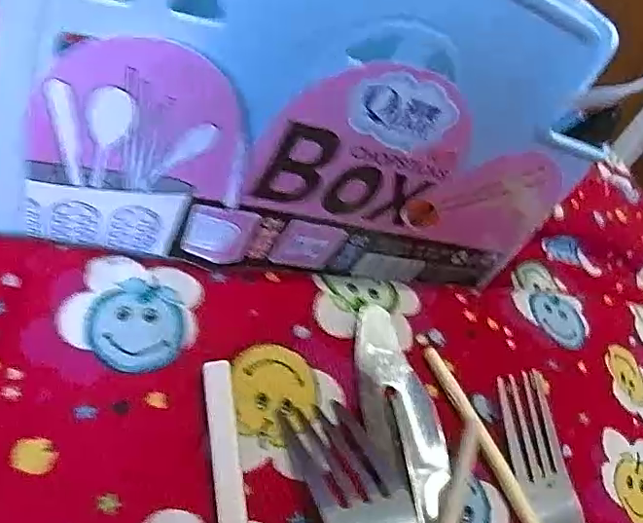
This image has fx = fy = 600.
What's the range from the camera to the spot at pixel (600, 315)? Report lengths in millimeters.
242 mm

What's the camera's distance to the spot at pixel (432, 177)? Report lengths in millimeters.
172 mm

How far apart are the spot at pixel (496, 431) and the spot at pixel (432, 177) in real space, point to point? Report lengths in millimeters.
78 mm

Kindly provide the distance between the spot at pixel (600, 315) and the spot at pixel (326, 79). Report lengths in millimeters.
170 mm

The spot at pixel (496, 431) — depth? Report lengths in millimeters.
174 mm

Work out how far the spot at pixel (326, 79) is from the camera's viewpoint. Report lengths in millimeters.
138 mm

